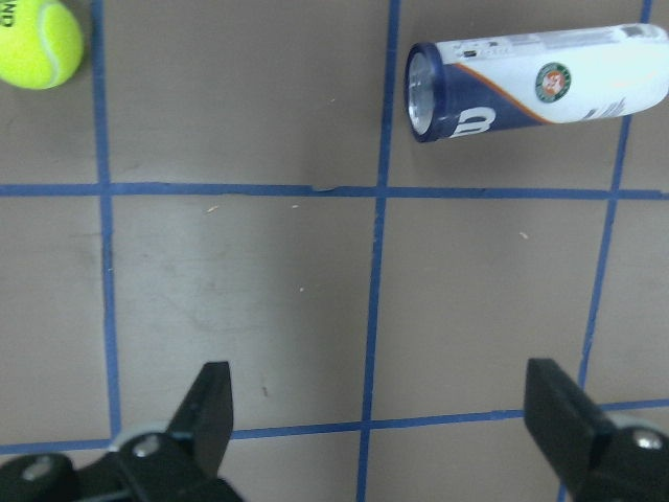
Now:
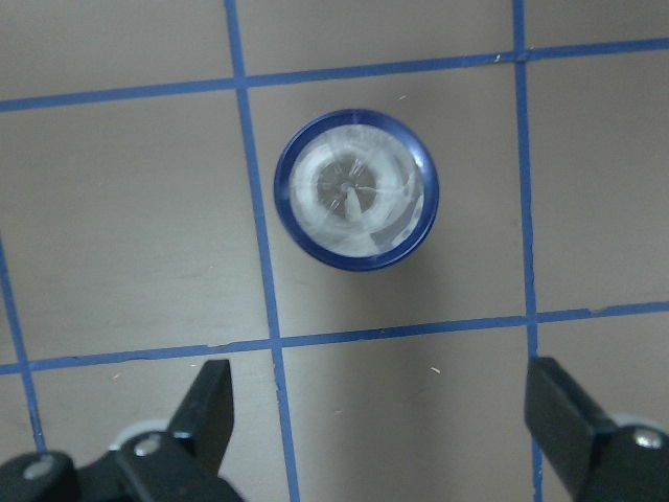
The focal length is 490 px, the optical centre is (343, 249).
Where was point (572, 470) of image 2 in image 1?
on the gripper
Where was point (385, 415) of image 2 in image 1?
[471, 276]
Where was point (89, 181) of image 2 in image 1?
out of view
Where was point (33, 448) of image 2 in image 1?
[99, 284]
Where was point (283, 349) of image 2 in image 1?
[387, 199]
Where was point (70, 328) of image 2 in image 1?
[165, 150]
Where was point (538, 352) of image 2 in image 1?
[613, 227]
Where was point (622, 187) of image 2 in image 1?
out of view
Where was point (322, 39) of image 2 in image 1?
out of view
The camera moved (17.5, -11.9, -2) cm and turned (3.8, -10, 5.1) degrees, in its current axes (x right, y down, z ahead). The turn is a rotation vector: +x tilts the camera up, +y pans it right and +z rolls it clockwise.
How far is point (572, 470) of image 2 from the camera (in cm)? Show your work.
Same point in image 1: it moves with the camera, so can't triangulate
Depth by eye: about 11.3 cm
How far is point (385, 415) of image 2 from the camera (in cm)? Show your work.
Same point in image 1: (471, 276)
Lens distortion: small
With the camera's turn undone = (471, 276) rotated by (-3.8, 10, -5.1) degrees = (572, 295)
Parallax in x = 572 - 385 = 187 px
Pixels from centre = 572 - 343 = 229 px
Depth = (focal length * move right - pixels from centre * move ahead) / parallax = (490 * 17.5 - 229 * (-2)) / 187 = (8575 - (-458)) / 187 = 9033 / 187 = 48.3 cm
